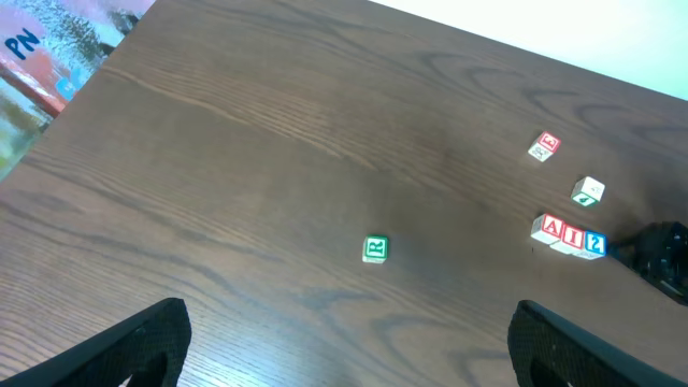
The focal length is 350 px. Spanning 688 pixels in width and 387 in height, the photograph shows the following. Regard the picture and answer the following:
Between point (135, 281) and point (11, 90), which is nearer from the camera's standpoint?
point (135, 281)

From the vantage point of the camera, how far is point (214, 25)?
645mm

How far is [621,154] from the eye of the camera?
0.580 meters

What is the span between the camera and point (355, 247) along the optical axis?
1.643 feet

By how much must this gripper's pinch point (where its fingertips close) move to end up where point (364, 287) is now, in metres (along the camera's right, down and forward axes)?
(0.026, 0.096, 0.385)

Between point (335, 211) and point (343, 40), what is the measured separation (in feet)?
1.099

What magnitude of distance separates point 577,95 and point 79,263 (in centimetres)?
84.3

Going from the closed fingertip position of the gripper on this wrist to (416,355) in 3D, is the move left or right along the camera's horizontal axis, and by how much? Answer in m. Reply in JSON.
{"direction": "right", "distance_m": 0.092}

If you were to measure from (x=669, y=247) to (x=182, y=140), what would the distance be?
66.4cm

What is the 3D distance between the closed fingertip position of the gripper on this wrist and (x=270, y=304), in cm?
40.2

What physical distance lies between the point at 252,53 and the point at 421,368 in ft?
1.885

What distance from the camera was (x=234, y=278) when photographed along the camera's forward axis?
0.477 m

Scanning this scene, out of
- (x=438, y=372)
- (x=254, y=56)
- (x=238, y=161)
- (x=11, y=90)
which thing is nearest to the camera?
(x=438, y=372)

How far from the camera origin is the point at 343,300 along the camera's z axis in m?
0.473

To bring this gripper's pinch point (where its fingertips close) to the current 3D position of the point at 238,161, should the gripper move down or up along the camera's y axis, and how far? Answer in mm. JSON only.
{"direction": "up", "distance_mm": 83}

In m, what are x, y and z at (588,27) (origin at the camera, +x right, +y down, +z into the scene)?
(0.416, -0.286, 0.594)

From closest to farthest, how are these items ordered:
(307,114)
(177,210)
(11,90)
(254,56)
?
(177,210), (307,114), (254,56), (11,90)

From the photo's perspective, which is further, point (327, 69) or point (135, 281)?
point (327, 69)

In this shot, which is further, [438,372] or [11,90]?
[11,90]

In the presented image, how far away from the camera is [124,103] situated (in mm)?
573

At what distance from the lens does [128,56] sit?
0.611 meters

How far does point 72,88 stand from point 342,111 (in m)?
0.709

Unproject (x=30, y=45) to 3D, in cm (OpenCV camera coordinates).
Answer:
(-65.3, -30.6, 71.6)

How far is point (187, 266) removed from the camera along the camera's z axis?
480 millimetres

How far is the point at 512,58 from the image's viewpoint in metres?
0.648

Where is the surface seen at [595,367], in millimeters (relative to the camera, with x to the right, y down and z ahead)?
(46, 32, 64)

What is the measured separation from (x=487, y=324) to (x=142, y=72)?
2.225ft
